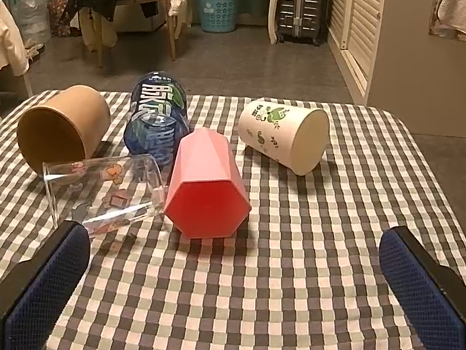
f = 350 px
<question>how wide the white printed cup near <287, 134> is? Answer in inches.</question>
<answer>Maybe 2.3 in.</answer>
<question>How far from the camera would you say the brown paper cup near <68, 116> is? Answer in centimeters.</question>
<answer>30.8 cm from the camera.</answer>
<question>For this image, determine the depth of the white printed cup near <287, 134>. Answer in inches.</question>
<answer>The depth is 13.3 in.</answer>
